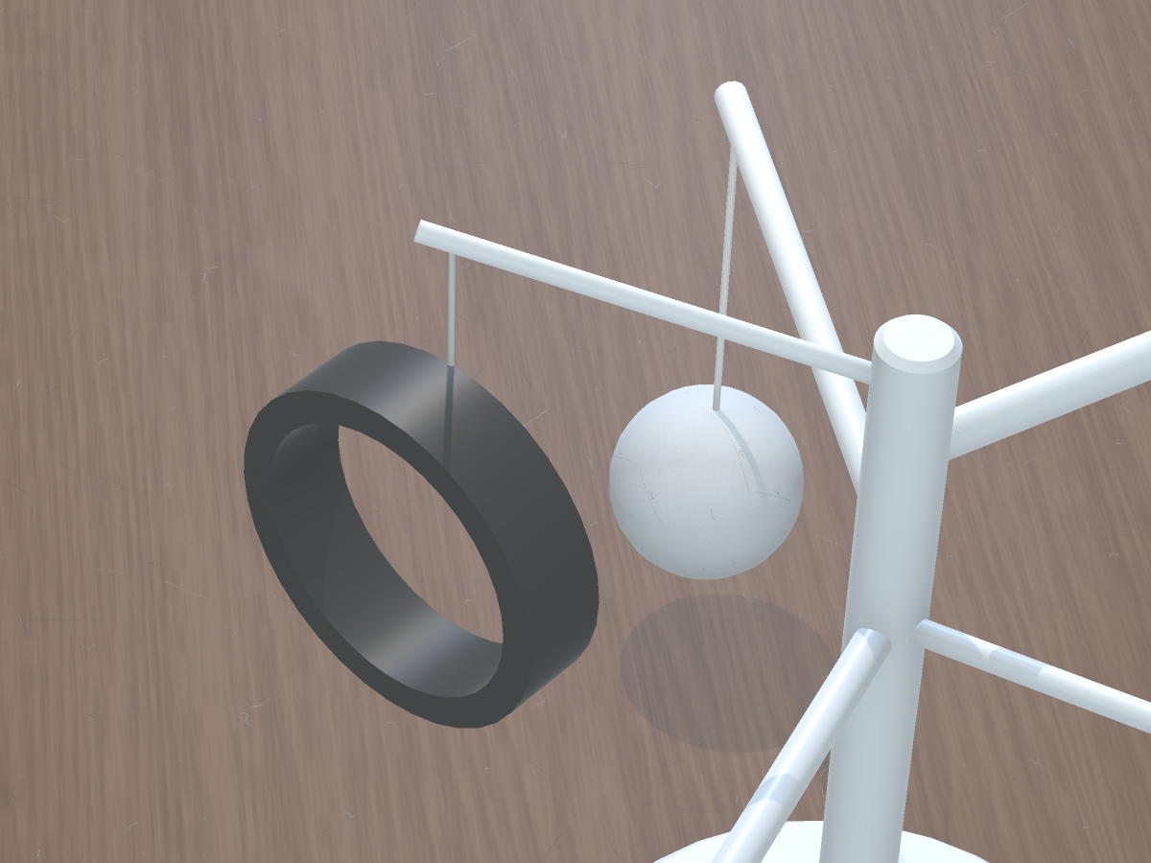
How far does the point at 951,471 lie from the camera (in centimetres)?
126.2

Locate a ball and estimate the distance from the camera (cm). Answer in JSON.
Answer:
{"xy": [706, 482], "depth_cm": 113.2}

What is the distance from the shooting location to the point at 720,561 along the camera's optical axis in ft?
3.753

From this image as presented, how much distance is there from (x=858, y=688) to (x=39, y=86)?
1.796ft

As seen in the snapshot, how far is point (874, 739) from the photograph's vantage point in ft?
3.228

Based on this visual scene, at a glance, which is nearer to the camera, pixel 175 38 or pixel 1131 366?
pixel 1131 366

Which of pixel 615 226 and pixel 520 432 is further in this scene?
pixel 615 226

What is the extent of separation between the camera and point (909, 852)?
112.4cm

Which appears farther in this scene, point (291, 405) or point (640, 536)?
point (640, 536)

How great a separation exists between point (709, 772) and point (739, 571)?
0.061 metres

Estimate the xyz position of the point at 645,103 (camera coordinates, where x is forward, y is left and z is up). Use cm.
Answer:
(139.7, -2.4, 11.5)

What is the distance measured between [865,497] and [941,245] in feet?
1.377

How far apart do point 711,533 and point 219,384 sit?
0.709 ft

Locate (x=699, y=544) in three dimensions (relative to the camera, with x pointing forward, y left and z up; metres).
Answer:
(1.138, -0.035, -0.032)

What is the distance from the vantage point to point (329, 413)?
0.930 metres

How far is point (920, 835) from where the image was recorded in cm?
113.0

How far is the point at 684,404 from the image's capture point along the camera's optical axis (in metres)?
1.145

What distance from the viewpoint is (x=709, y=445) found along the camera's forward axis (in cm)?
113.5
